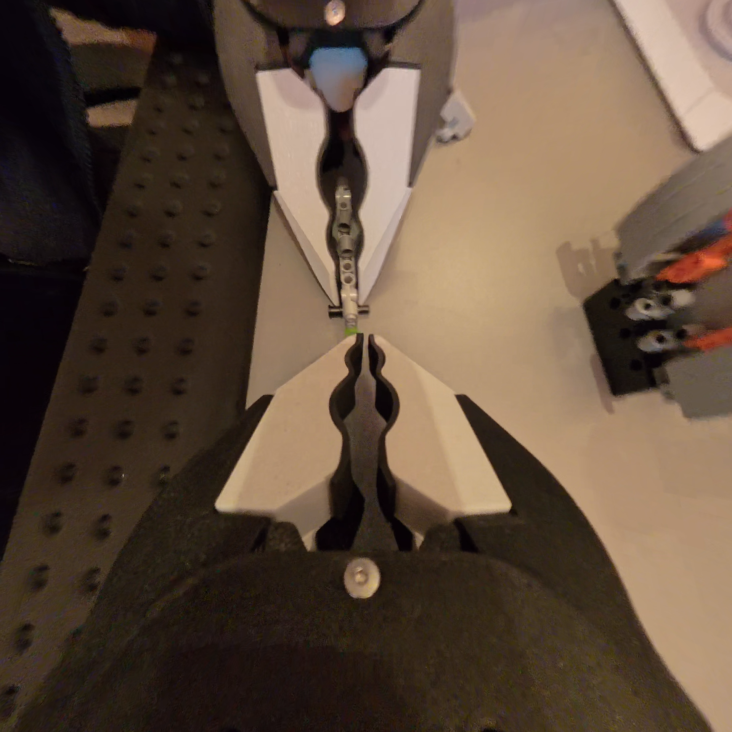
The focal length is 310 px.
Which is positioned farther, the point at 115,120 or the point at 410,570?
the point at 115,120

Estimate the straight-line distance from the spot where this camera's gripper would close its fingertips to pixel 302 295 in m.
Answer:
0.06

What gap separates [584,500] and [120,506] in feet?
0.72

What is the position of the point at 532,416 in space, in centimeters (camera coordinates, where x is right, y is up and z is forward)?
(8.7, -2.6, 16.1)

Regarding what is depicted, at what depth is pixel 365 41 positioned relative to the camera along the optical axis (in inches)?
4.63

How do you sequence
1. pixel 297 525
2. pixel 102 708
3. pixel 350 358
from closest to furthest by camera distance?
1. pixel 102 708
2. pixel 297 525
3. pixel 350 358

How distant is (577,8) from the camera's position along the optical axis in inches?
9.43

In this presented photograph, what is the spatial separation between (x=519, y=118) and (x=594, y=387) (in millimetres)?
192

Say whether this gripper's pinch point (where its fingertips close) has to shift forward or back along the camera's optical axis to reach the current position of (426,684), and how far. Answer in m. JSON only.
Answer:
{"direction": "back", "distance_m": 0.113}

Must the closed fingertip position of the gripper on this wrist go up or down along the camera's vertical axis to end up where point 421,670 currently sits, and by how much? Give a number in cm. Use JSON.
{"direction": "down", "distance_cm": 5.5}

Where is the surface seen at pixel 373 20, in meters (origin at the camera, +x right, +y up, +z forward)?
(0.003, 0.126, 0.112)

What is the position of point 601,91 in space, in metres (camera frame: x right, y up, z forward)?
(0.165, 0.193, 0.216)

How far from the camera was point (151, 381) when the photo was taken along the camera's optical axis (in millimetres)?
157

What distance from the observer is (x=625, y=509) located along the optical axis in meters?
0.15

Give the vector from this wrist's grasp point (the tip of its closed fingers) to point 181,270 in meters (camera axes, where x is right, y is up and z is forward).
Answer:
(-0.105, 0.039, 0.021)

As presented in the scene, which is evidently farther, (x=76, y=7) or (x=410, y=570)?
(x=76, y=7)

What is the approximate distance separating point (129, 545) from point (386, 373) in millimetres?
76

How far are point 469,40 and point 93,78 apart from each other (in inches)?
17.45

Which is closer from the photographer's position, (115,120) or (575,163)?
(575,163)

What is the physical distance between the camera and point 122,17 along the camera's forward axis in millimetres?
208

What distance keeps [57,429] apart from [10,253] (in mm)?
96

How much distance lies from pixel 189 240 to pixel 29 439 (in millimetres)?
145

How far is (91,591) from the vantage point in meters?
0.13

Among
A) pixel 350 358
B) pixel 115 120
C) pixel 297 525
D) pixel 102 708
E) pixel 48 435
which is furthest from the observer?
pixel 115 120

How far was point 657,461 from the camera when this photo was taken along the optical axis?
0.15 metres

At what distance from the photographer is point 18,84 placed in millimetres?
168

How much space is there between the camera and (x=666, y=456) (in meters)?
0.15
